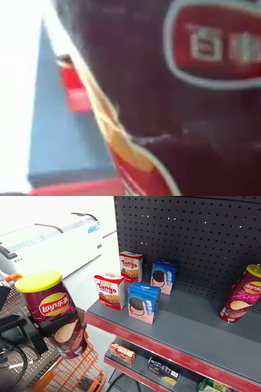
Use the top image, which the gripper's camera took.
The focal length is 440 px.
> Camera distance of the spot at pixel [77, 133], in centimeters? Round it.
36 centimeters
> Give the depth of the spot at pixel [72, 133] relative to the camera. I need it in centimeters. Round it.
36 centimeters
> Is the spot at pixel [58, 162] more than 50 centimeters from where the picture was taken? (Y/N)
N
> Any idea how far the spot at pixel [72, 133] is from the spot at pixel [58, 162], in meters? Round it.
0.03 meters
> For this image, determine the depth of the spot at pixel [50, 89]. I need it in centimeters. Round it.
40 centimeters
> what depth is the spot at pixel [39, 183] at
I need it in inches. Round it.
13 inches
